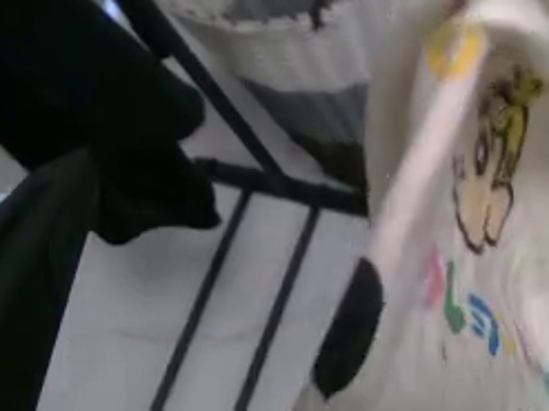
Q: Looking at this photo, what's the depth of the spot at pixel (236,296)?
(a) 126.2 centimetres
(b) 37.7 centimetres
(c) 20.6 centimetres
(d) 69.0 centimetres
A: a
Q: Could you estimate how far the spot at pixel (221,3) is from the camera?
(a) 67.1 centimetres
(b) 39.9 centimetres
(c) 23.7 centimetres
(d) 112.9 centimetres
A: d
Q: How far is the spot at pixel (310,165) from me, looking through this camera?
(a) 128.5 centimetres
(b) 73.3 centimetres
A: a
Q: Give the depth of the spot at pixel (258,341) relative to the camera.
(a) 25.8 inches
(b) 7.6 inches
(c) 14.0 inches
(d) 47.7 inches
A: d
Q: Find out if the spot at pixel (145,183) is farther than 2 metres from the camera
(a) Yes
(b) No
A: b
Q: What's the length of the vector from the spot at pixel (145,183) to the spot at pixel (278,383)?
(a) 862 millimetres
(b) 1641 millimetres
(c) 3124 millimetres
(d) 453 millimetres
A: d
